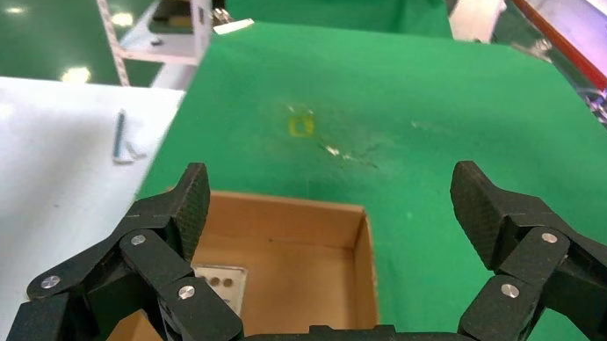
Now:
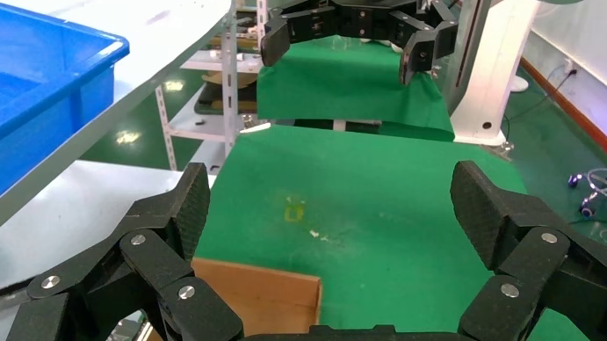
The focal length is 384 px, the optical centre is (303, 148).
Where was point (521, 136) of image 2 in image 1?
hidden
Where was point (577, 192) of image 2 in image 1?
hidden
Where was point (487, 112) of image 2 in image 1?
[475, 29]
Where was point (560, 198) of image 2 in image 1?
hidden
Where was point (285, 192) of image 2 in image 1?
[285, 100]
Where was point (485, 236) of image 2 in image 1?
on the gripper
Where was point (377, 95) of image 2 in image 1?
[368, 1]
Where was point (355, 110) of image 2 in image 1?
[342, 20]
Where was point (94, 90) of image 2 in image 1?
out of view
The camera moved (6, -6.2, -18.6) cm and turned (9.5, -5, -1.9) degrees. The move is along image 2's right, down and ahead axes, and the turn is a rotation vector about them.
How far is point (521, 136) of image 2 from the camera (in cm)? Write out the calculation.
Same point in image 1: hidden, so can't triangulate
Depth by eye: about 316.3 cm
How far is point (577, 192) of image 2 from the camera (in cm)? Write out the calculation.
Same point in image 1: hidden, so can't triangulate
Depth by eye: about 255.7 cm
